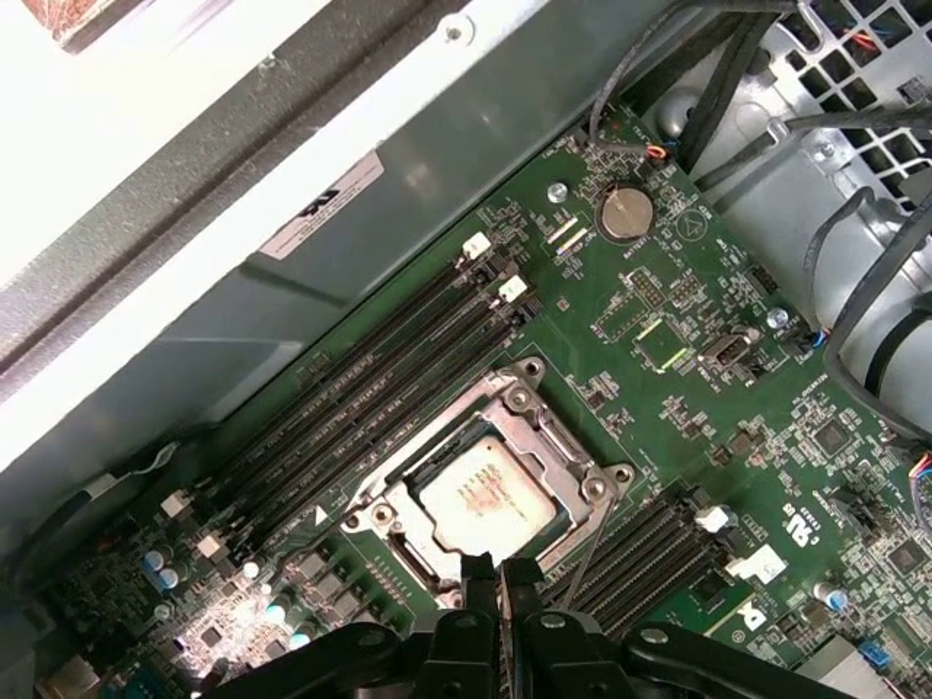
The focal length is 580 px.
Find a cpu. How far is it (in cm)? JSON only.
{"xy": [484, 497], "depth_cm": 22.1}
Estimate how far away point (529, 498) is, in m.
0.221
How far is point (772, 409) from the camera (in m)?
0.229
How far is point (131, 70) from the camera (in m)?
0.243
